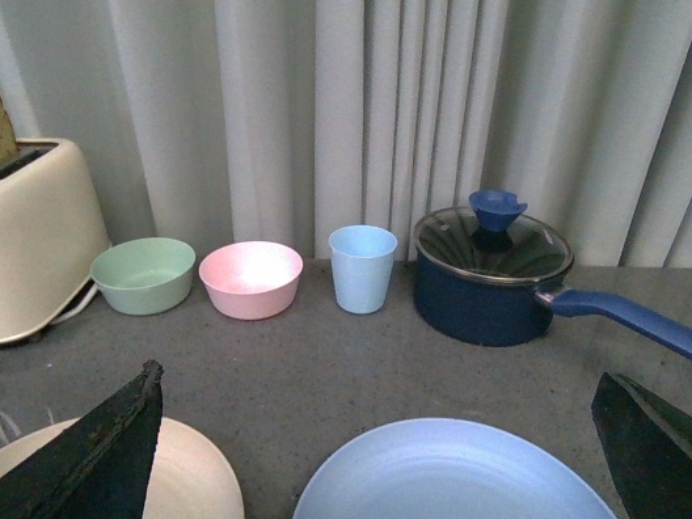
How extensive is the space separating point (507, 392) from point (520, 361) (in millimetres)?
51

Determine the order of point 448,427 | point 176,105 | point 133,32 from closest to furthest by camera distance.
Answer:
point 448,427 → point 133,32 → point 176,105

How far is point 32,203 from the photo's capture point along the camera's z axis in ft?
1.661

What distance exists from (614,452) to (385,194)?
56.0cm

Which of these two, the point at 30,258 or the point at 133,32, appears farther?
the point at 133,32

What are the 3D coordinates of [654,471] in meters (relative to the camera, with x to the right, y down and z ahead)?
(0.050, 0.034, 0.084)

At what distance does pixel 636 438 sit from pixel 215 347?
0.483m

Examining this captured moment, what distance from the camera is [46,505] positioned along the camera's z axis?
64 millimetres

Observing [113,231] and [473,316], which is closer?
[473,316]

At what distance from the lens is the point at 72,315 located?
0.569 metres

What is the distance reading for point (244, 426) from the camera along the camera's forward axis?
0.442 m

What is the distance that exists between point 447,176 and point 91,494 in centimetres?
59.6

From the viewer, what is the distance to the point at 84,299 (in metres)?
0.579

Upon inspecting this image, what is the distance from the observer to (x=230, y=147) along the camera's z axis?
2.009ft

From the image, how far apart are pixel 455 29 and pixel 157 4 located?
31.3cm

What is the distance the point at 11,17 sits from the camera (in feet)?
1.769

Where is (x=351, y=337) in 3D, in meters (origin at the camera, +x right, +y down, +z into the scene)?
(0.006, 0.083, 0.552)

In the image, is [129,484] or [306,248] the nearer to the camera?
[129,484]

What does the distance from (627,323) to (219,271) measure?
1.403ft

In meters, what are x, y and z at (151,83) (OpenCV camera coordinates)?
(-0.217, -0.196, 0.576)

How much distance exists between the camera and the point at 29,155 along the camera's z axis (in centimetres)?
56.9

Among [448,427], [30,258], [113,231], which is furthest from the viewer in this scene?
[113,231]

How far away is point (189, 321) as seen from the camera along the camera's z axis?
22.32 inches
